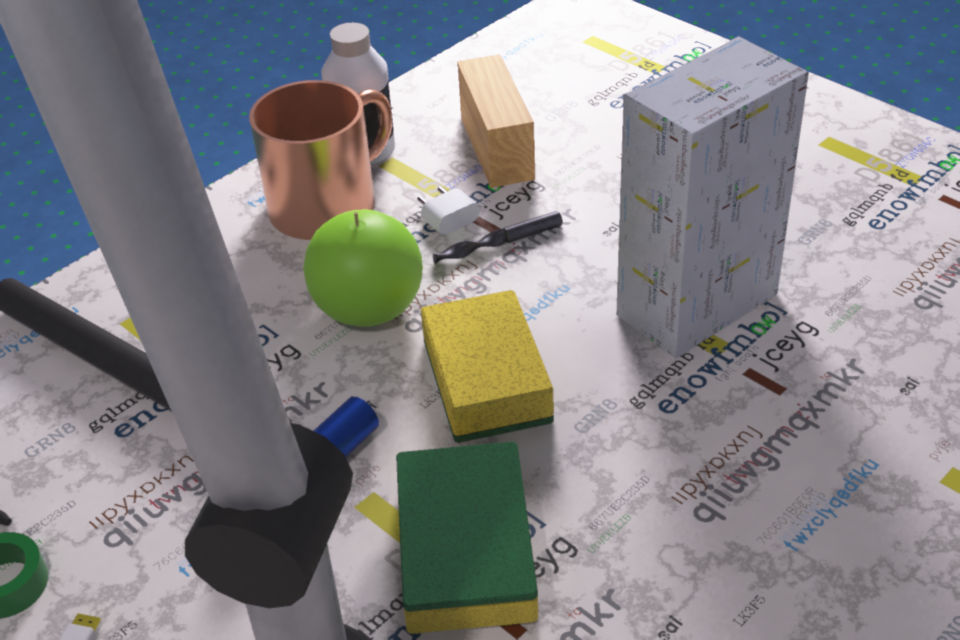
The box at column 706, row 192: more than 600 millimetres from the lens or not?
yes

Check which of the mug at column 317, row 165 and the spot at pixel column 459, row 533 is farther from the camera.
the mug at column 317, row 165

How far into the scene is the sponge at column 487, row 366, counting from the camera? Report lengths in mm. Roughly is fine. Write numbers in words.
eight hundred forty-one millimetres

Which is closer to the camera if you compare the spot at pixel column 363, row 173 and the spot at pixel column 668, row 441?
the spot at pixel column 668, row 441

depth of the spot at pixel column 307, row 153
Report lengths in mm. Roughly is fine. Write numbers in words.
nine hundred forty-three millimetres

Camera-to-spot at pixel column 41, row 214 range? Report lengths in mm. Roughly is fine. Write numbers in words.
two thousand five hundred sixty-five millimetres

